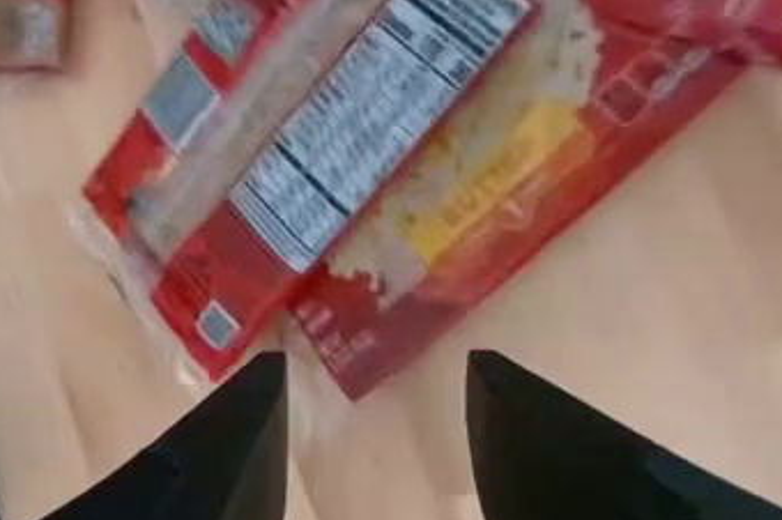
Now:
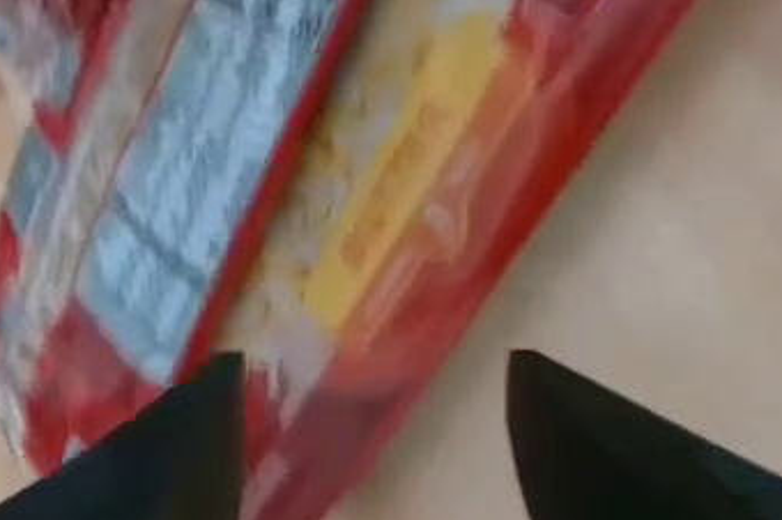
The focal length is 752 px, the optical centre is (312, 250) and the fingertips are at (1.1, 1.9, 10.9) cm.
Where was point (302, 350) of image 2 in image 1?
[401, 268]
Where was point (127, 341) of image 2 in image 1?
[275, 240]
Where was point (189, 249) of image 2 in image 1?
[342, 191]
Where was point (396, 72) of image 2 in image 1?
[503, 112]
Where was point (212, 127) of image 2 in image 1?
[376, 118]
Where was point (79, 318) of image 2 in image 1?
[230, 216]
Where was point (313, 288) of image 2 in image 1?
[417, 231]
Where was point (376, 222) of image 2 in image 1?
[472, 200]
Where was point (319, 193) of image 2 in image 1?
[431, 174]
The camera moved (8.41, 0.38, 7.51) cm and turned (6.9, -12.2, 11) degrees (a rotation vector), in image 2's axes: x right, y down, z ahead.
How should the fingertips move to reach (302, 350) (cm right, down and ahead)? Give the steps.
Match in image 1: (401, 268)
Lens distortion: small
Without the rotation = (401, 268) rotated by (-6.9, 12.2, -11) degrees = (582, 328)
Disparity in x = 582 - 302 = 280 px
Pixels from centre = 582 - 312 = 270 px
Depth = (focal length * move right - pixels from centre * move ahead) / disparity = (752 * 8.41 - 270 * 7.51) / 280 = (6324.32 - 2027.7) / 280 = 4296.62 / 280 = 15.3 cm
Right of the camera = (x - centre x) * depth / focal length = (302 - 312) * 15.3 / 752 = -0.2 cm
Down from the camera = (y - centre y) * depth / focal length = (350 - 250) * 15.3 / 752 = 2.0 cm
From the fingertips = (right, down, depth) - fingertips = (-0.2, 2.0, 15.3) - (1.1, 1.9, 10.9) = (-1.3, 0.1, 4.4) cm
If I closed now, would that point be between the fingertips? no
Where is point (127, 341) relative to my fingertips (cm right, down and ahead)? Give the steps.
Match in image 1: (275, 240)
Lens distortion: small
Without the rotation = (275, 240) rotated by (-6.9, 12.2, -11) degrees = (443, 323)
Disparity in x = 443 - 127 = 316 px
Pixels from centre = 443 - 312 = 131 px
Depth = (focal length * move right - pixels from centre * move ahead) / disparity = (752 * 8.41 - 131 * 7.51) / 316 = (6324.32 - 983.81) / 316 = 5340.51 / 316 = 16.9 cm
Right of the camera = (x - centre x) * depth / focal length = (127 - 312) * 16.9 / 752 = -4.2 cm
Down from the camera = (y - centre y) * depth / focal length = (341 - 250) * 16.9 / 752 = 2.0 cm
From the fingertips = (right, down, depth) - fingertips = (-4.2, 2.0, 16.9) - (1.1, 1.9, 10.9) = (-5.3, 0.1, 6.0) cm
If I closed now, would that point be between the fingertips? no
